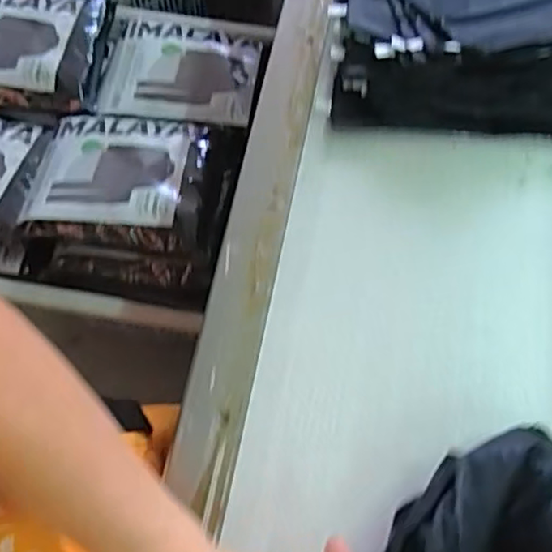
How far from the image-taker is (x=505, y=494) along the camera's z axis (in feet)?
1.262

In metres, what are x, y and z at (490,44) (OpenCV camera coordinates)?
(0.183, -0.198, 0.516)

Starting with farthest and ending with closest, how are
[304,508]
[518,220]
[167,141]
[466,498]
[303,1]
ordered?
[167,141] > [303,1] > [518,220] > [304,508] > [466,498]

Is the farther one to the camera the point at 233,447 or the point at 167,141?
the point at 167,141

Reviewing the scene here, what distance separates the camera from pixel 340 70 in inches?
21.73

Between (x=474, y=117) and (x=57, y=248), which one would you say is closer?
(x=474, y=117)

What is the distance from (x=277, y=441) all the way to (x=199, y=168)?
1.906ft

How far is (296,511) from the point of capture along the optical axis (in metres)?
0.439

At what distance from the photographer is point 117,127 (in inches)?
38.10

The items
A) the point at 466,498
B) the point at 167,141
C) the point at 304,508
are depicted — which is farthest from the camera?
the point at 167,141

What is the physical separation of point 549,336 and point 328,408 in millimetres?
191

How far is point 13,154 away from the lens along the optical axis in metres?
0.997

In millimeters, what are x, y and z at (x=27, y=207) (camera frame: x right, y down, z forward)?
(-372, -104, 920)

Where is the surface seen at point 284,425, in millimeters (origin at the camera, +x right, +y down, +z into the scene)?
(7, 112, 464)

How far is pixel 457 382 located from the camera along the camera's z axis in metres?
0.475

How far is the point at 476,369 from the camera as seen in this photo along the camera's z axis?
0.481 m

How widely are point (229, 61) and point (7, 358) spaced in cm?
86.5

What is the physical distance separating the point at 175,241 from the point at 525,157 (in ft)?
1.691

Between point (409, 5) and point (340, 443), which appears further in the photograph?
point (409, 5)

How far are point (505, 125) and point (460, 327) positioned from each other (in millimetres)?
192

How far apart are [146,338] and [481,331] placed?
0.731 m

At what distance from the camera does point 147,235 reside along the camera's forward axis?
2.936 ft

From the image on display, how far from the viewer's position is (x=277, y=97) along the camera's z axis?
57.4 centimetres
